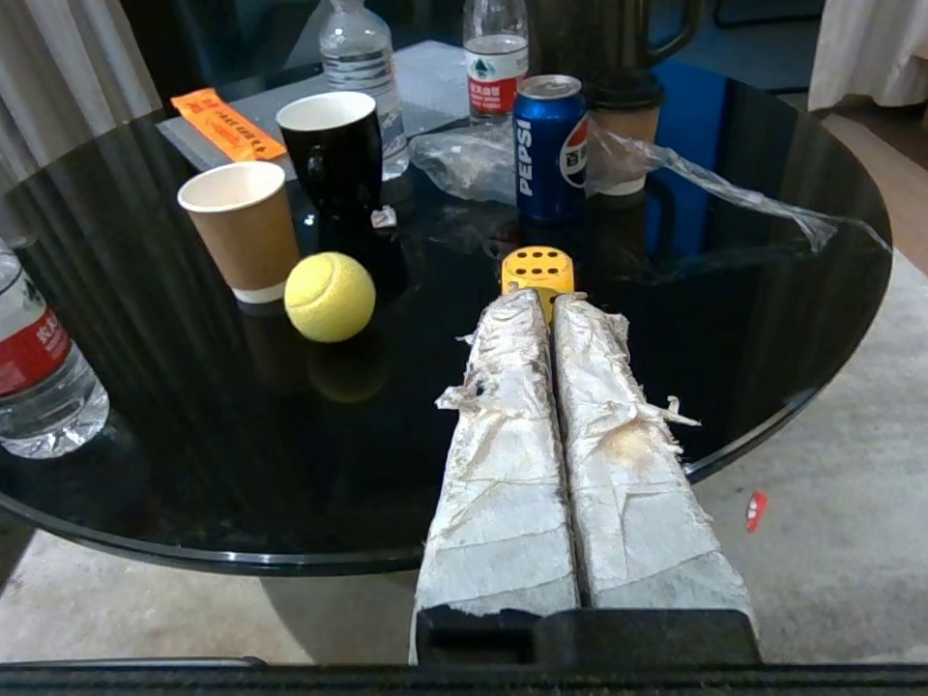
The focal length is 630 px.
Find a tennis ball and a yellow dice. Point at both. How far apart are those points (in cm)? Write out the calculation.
Tennis ball: pixel (329, 288), depth ≈ 43.5 cm
Yellow dice: pixel (535, 264), depth ≈ 44.4 cm
Difference in the image plane ≈ 14.5 cm
Depth difference = 44.4 - 43.5 = 0.9 cm
Straight-line distance = √(difference in the image plane² + depth difference²) = √(14.5² + 0.9²) = 14.5 cm
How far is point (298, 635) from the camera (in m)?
0.748
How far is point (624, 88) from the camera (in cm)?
56.2
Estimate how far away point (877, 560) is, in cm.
76.5
